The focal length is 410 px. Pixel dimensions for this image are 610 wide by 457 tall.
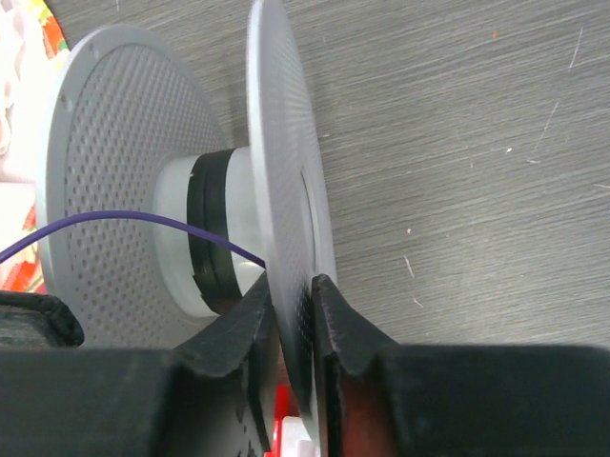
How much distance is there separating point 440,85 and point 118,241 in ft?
0.784

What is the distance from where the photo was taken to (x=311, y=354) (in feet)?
0.415

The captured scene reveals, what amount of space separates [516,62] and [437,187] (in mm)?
101

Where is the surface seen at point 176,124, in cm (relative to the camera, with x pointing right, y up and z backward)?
(-6.3, 5.2, -20.4)

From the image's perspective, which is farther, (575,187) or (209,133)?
(575,187)

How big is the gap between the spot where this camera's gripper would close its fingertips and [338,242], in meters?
0.153

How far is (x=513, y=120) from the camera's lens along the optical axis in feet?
0.931

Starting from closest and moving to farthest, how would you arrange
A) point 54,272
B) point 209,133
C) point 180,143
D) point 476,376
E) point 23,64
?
point 476,376 < point 54,272 < point 180,143 < point 209,133 < point 23,64

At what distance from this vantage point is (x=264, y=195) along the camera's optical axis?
0.106 metres

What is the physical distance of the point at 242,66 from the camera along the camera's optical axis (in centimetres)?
31.4

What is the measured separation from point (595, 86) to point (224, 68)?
262mm

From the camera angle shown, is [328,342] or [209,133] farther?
[209,133]

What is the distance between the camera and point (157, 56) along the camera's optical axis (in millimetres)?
194

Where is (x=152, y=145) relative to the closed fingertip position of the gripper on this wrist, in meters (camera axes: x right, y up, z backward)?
(-0.065, 0.057, -0.036)

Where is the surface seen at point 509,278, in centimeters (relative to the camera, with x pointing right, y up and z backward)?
(14.0, -3.4, -28.1)

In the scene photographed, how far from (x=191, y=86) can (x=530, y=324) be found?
0.263m

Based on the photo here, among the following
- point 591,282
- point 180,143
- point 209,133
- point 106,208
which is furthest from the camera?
point 591,282

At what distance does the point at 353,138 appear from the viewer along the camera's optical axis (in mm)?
300

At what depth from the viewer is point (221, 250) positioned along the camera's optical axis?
0.572ft

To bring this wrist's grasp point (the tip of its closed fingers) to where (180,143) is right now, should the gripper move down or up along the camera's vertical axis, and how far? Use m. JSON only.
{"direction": "up", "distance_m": 0.063}

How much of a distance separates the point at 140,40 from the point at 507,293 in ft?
0.875

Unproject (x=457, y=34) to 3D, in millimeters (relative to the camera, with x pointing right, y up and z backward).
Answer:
(108, 137, -291)

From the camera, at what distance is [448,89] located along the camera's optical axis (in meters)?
0.291

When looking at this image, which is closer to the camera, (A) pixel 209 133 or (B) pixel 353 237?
(A) pixel 209 133

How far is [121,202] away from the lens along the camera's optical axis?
0.164 meters

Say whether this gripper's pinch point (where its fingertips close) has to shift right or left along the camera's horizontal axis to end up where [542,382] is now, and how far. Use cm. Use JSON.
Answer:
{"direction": "right", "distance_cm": 2.3}

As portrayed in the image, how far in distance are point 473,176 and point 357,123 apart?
89mm
